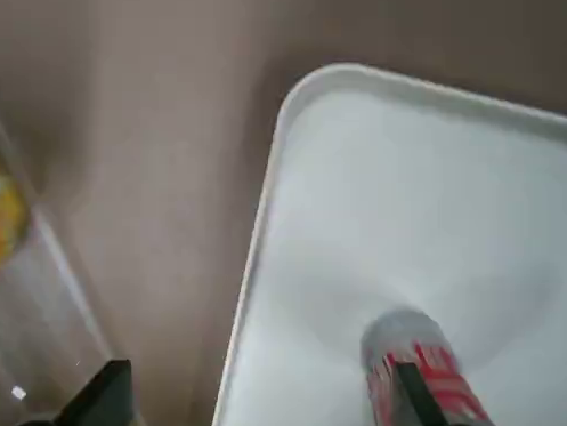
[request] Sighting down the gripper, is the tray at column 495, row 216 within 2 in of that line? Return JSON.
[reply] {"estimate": false}
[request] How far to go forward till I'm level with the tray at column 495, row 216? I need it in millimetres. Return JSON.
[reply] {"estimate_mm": 90}
